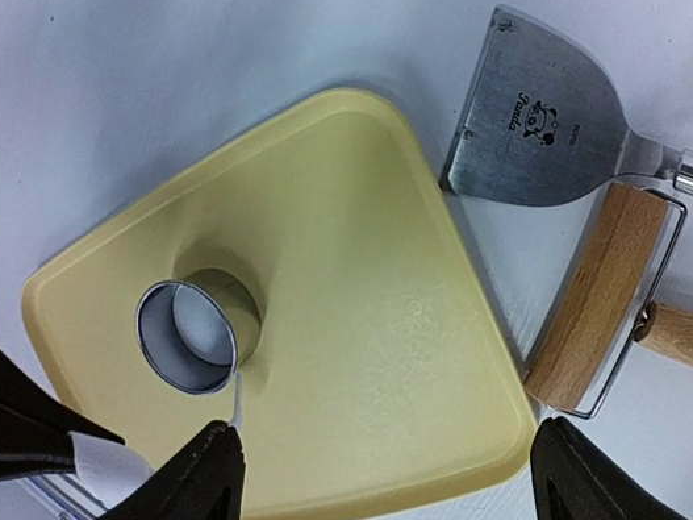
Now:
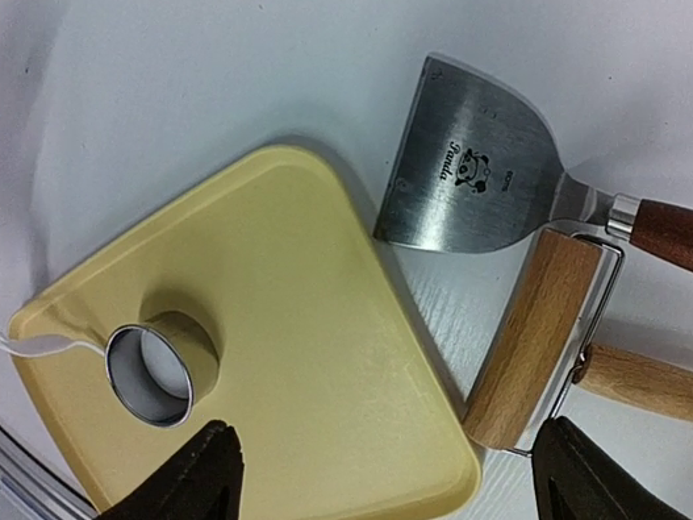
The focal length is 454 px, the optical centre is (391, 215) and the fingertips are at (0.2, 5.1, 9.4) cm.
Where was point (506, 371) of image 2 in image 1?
[577, 326]
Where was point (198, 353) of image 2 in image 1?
[239, 314]
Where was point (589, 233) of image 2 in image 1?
[655, 188]
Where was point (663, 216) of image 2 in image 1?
out of view
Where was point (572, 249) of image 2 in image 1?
[644, 201]
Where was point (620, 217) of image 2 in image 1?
[687, 172]
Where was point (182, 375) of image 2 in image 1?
[220, 338]
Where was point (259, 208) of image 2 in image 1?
[317, 155]
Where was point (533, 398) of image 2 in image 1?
[600, 354]
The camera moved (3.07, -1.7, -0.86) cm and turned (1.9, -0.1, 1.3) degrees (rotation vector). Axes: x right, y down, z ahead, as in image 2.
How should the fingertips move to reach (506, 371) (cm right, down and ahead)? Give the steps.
In image 1: (577, 326)
Lens distortion: too large to triangulate
Depth by eye ≈ 19.0 cm
Right of the camera ≈ 5.1 cm
Down from the camera ≈ 7.0 cm
From the fingertips = (right, down, depth) - fingertips = (5.1, 7.0, 19.0) - (0.2, 5.1, 9.4) = (4.9, 1.9, 9.6) cm
Is that point where the fingertips would close? no
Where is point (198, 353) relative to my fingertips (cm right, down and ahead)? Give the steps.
In image 1: (239, 314)
Lens distortion: too large to triangulate
Depth by eye ≈ 22.0 cm
Right of the camera ≈ -10.3 cm
Down from the camera ≈ 7.4 cm
From the fingertips = (right, down, depth) - fingertips = (-10.3, 7.4, 22.0) - (0.2, 5.1, 9.4) = (-10.5, 2.3, 12.6) cm
Is that point where the fingertips would close? no
